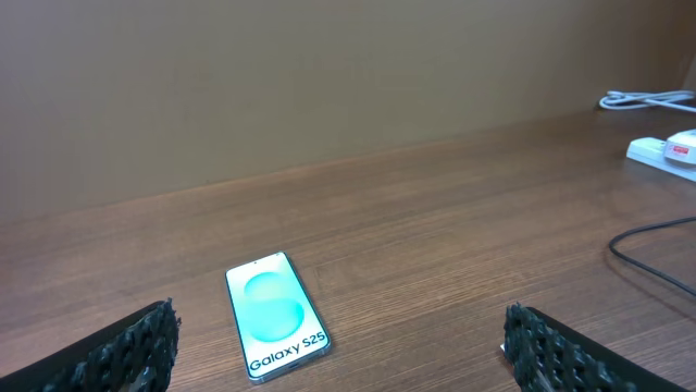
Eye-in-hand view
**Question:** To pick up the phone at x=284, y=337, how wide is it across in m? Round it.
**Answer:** About 0.07 meters

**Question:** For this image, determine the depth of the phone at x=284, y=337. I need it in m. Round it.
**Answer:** About 0.30 meters

